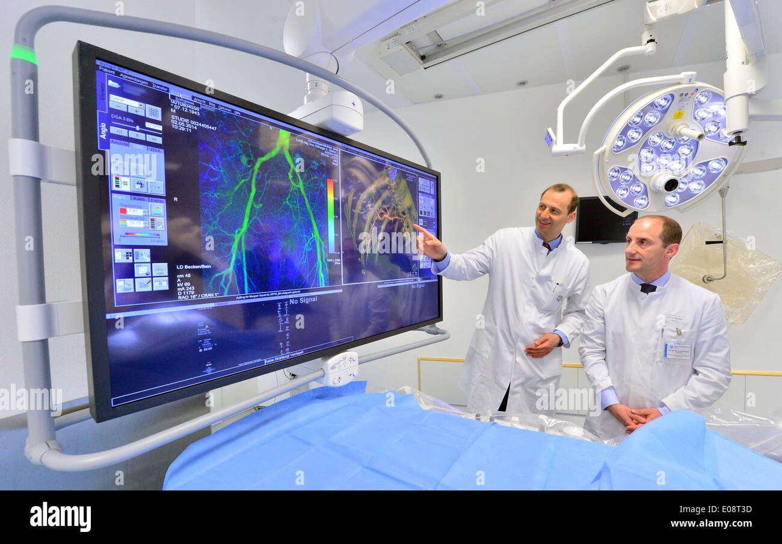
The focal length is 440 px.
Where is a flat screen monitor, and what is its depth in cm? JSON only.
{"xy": [233, 236], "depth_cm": 107.9}
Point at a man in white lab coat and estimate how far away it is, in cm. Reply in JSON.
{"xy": [520, 306], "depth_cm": 232.0}
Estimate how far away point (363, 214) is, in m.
1.511
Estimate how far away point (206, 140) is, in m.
1.037
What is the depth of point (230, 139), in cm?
109.0
